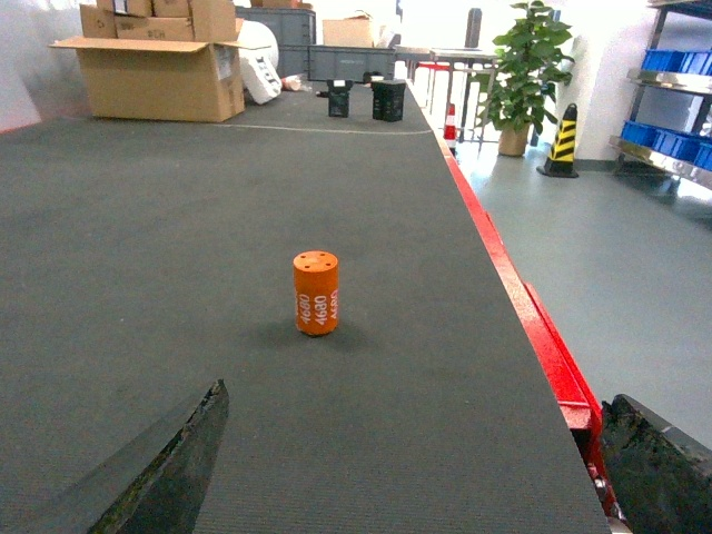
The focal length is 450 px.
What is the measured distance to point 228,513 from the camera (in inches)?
11.69

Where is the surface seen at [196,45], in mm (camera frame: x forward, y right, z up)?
(1361, -505, 713)

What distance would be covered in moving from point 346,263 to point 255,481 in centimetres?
35.7

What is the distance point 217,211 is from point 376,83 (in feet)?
3.25

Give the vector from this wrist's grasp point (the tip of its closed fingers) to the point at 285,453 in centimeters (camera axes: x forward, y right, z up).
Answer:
(23.8, -6.7, -11.2)

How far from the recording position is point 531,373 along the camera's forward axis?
427 mm

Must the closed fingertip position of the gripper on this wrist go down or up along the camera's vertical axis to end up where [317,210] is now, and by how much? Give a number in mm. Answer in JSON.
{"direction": "up", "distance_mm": 144}

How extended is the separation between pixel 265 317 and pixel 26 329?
0.810 ft

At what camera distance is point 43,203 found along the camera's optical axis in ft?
2.63

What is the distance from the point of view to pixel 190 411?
0.09m

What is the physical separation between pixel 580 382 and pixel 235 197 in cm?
68.1

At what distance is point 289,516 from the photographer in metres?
0.30

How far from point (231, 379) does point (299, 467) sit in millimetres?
116

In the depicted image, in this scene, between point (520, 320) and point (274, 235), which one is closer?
point (520, 320)

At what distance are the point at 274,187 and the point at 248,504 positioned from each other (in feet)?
2.36

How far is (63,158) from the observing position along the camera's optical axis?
107.8 centimetres

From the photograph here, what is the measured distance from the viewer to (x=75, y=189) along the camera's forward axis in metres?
0.88

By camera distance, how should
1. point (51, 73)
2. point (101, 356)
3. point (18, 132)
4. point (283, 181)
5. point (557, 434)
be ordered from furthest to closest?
1. point (51, 73)
2. point (18, 132)
3. point (283, 181)
4. point (101, 356)
5. point (557, 434)

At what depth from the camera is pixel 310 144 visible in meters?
1.28

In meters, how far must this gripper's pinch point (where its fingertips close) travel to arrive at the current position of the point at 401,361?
0.34

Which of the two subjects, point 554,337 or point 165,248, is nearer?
point 554,337

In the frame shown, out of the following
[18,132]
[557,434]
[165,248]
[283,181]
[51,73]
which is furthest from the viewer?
[51,73]

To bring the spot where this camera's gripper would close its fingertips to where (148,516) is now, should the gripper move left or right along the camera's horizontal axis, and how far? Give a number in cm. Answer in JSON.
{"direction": "left", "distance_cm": 4.1}

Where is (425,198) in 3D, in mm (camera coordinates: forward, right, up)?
(898, 130, 158)

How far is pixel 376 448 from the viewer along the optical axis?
1.132ft

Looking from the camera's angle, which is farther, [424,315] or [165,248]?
[165,248]

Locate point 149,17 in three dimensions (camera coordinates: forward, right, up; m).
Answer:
(1.438, -0.684, 0.844)
